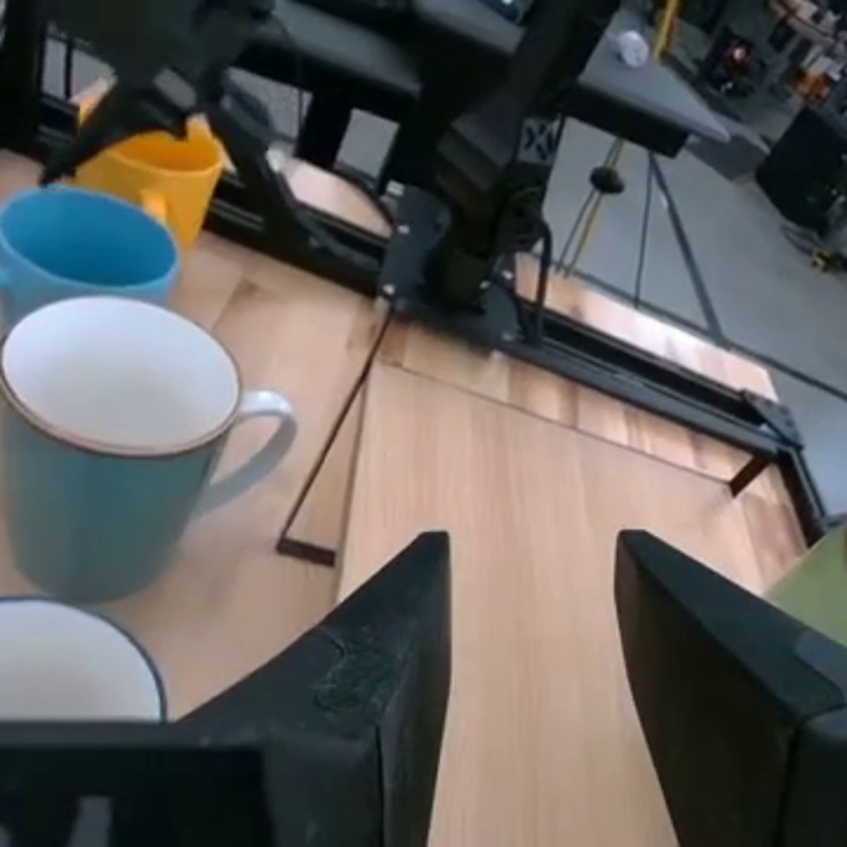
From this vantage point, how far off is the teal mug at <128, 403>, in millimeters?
304 mm
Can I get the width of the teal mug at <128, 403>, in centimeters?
12.1 cm
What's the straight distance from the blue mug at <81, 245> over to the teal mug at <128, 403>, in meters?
0.169 m
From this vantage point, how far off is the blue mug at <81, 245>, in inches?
16.6 in
